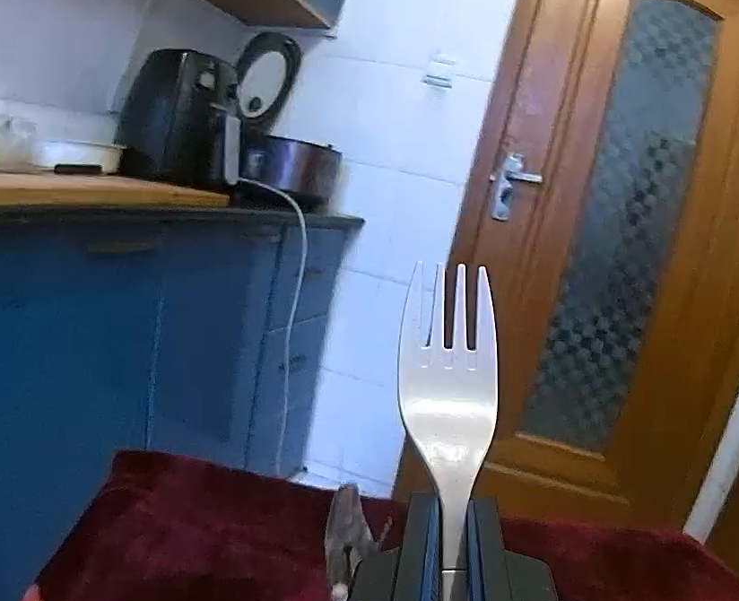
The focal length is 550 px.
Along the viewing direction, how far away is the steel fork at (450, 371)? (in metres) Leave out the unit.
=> 0.14
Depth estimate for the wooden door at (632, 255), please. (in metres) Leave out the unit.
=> 1.31
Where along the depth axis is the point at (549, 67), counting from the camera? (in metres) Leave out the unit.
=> 1.32
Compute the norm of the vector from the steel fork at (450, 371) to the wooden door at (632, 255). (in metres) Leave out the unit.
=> 1.35
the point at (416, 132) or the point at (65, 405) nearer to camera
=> point at (65, 405)
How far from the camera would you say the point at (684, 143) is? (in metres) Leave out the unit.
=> 1.24
